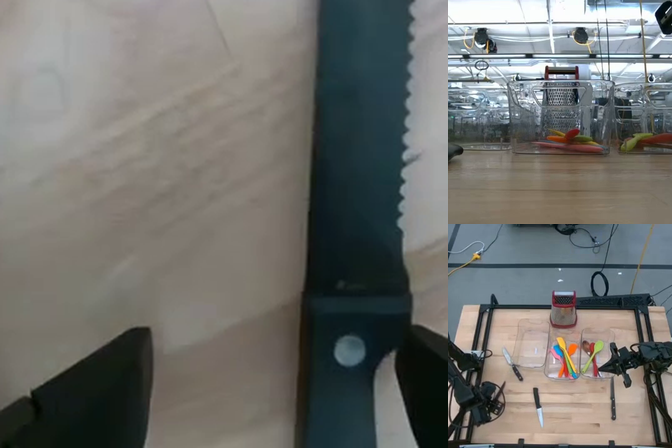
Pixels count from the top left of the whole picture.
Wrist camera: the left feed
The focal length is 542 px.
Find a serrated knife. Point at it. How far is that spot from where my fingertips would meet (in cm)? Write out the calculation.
Where the fingertips would meet: at (270, 345), depth: about 11.0 cm
Serrated knife: at (360, 195), depth: about 8.9 cm
Forward = object depth - fingertip depth = 8.9 - 11.0 = -2.1 cm
Right of the fingertips: about 1.3 cm
Down from the fingertips: about -2.8 cm
Total distance = sqrt(forward^2 + right^2 + down^2) = sqrt((-2.1)^2 + 1.3^2 + (-2.8)^2) = 3.7 cm
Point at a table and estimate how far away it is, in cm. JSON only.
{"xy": [17, 144], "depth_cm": 9.2}
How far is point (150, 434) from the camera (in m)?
0.113
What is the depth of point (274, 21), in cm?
8.2
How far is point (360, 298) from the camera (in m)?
0.092
